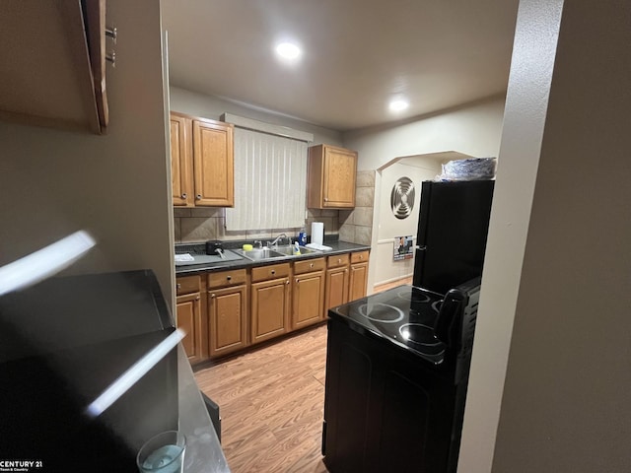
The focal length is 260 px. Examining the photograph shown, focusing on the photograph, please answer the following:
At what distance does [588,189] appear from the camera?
0.54 metres

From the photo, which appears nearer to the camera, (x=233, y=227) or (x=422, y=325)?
(x=422, y=325)

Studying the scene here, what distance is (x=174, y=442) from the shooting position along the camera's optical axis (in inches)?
20.1

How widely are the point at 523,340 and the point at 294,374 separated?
193 centimetres

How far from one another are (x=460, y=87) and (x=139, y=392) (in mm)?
2652

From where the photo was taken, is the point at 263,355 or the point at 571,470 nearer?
the point at 571,470

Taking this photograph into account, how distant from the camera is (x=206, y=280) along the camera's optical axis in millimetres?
2117

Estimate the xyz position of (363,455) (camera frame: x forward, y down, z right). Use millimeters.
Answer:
(1230, 1048, 228)

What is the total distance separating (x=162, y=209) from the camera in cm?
88

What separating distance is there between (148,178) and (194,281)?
138cm

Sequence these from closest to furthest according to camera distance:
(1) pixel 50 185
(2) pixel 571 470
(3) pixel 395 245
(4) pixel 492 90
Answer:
(2) pixel 571 470 < (1) pixel 50 185 < (4) pixel 492 90 < (3) pixel 395 245

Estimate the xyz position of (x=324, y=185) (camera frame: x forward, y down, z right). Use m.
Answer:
(3.22, -0.63, 0.12)

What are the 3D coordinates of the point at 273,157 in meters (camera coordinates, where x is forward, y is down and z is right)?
(3.00, -0.93, -0.49)

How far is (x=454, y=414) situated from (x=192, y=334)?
6.26 feet

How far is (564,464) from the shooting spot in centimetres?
60

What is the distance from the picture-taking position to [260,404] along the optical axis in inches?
72.9

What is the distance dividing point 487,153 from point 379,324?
6.54 feet

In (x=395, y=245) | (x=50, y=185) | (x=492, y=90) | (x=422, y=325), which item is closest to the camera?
(x=50, y=185)

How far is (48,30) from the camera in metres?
0.34

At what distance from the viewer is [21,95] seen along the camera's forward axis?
547 mm

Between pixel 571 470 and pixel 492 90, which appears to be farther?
pixel 492 90

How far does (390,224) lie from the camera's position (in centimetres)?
464

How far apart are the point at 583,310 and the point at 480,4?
1.44 meters
